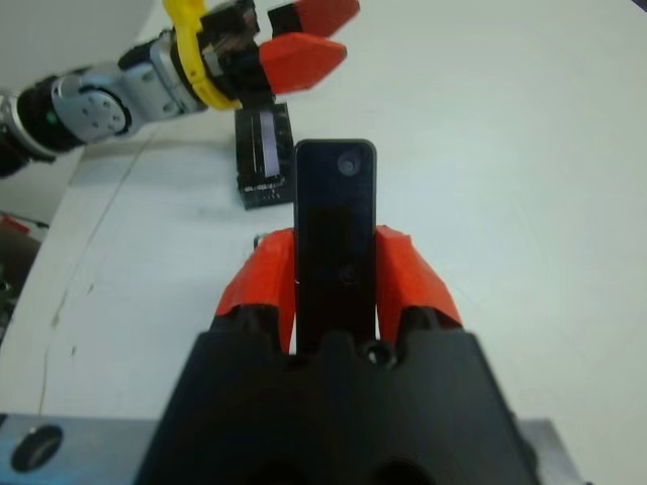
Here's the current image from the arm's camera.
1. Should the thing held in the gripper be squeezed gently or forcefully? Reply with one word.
Gently
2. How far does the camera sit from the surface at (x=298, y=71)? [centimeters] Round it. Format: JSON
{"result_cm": 20}
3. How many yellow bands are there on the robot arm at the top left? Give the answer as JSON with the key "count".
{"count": 1}
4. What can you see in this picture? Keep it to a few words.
Robot arm, red-tipped grippers, dark objects, white surface
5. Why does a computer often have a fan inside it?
The fan moves air over hot parts to keep them from overheating.
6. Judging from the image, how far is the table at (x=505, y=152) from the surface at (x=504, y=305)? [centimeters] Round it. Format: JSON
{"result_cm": 17}
